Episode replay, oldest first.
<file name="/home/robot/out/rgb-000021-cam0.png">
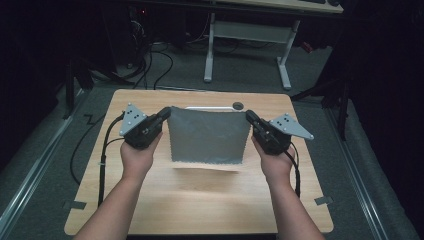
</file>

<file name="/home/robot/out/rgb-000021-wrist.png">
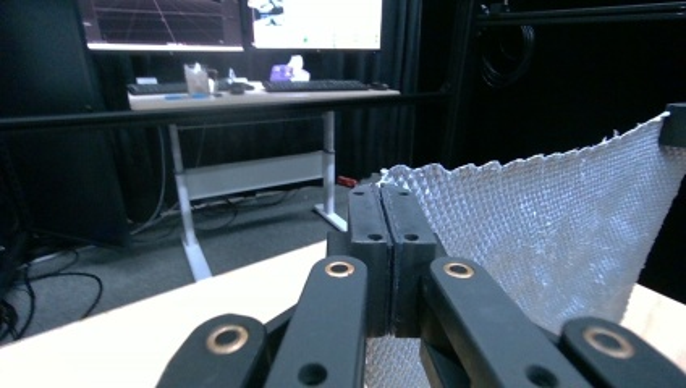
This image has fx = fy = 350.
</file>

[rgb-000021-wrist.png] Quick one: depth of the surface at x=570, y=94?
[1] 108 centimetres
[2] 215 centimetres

1

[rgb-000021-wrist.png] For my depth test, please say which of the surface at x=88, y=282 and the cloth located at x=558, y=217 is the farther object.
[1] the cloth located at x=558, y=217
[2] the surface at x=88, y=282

2

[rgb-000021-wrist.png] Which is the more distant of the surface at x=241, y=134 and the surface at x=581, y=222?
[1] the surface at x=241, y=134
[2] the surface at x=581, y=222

1

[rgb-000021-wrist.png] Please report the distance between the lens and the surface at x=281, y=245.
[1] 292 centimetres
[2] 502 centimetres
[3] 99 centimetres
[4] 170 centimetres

4

